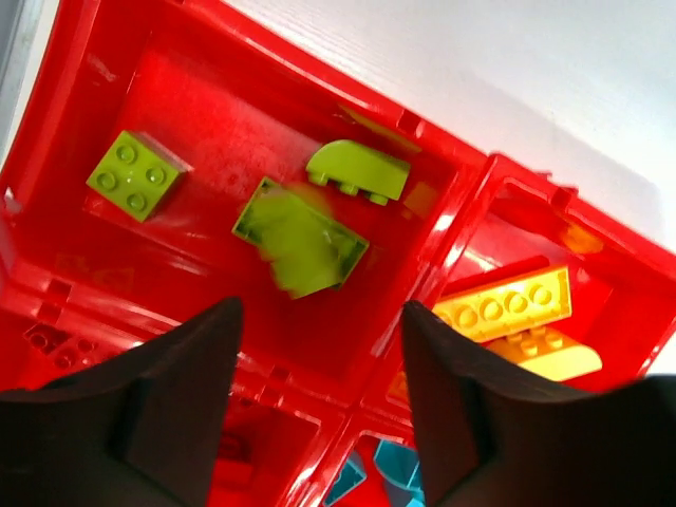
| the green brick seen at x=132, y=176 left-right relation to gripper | left |
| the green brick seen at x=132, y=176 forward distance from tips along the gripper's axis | 2.8 inches |
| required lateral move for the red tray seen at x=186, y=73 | left |
